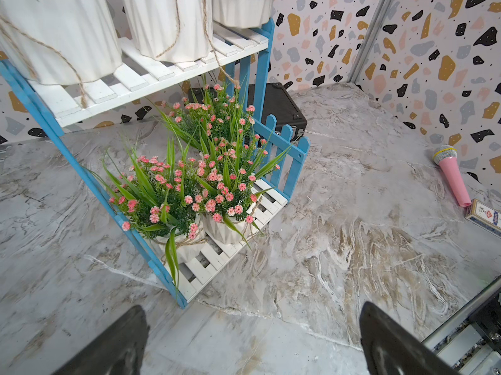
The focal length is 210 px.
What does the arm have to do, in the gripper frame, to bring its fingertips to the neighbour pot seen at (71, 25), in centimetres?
The gripper should go 14 centimetres left, 12 centimetres up and 14 centimetres forward.
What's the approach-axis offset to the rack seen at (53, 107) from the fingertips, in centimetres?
I'd say 12 centimetres.
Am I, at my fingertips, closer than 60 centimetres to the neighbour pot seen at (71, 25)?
Yes.
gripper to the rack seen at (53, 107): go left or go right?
I'd say left.
